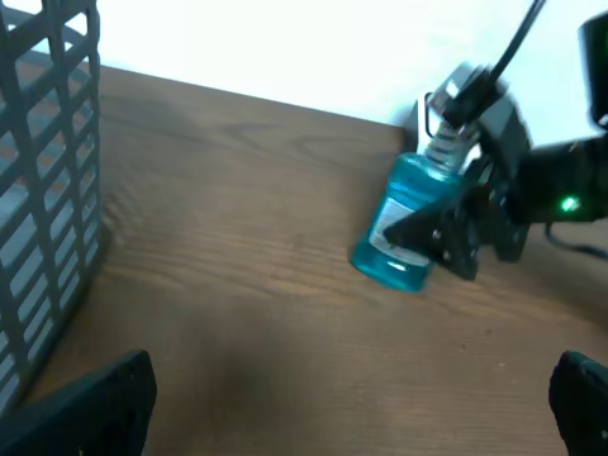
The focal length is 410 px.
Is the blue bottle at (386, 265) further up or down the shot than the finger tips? In the shot, the blue bottle at (386, 265) appears further up.
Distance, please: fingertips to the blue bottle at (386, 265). I estimate 0.307m.
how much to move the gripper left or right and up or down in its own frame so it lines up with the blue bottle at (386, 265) Move 0.036m right and 0.136m down.
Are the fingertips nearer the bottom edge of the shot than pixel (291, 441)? No.
